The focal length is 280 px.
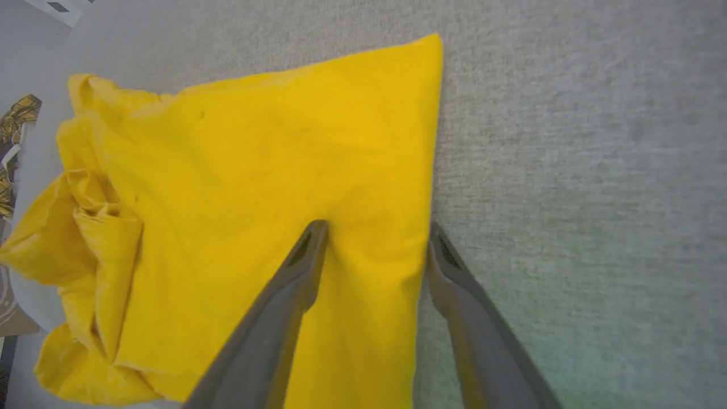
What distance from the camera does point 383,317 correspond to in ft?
0.31

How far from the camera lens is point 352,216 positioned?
10.1 cm

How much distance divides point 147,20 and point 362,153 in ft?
0.82

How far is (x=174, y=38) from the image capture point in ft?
0.62

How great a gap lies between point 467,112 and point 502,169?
2.3 centimetres

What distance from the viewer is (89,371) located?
14.8cm

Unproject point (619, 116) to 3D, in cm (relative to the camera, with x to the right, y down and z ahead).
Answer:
(7.2, -2.5, 7.6)

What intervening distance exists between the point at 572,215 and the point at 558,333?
0.03 metres

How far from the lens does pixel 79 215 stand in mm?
129

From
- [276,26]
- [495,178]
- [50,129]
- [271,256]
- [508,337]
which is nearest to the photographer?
[508,337]

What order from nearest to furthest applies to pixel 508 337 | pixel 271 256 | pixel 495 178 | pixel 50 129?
pixel 508 337
pixel 495 178
pixel 271 256
pixel 50 129

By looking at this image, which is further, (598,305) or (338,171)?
(338,171)

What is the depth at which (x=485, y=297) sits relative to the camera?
74 millimetres

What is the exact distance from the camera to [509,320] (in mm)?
84

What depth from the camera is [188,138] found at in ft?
0.39

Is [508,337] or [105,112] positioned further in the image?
[105,112]

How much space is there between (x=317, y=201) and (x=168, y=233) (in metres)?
0.08

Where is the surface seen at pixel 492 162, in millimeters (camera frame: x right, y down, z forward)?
(42, -13, 89)

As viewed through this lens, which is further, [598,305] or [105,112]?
[105,112]

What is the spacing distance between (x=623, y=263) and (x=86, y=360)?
0.826 ft

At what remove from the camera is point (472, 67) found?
9.5 cm

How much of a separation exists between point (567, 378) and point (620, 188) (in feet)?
0.18

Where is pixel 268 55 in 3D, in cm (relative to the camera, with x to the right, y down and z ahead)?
(-4.8, -7.6, 14.1)
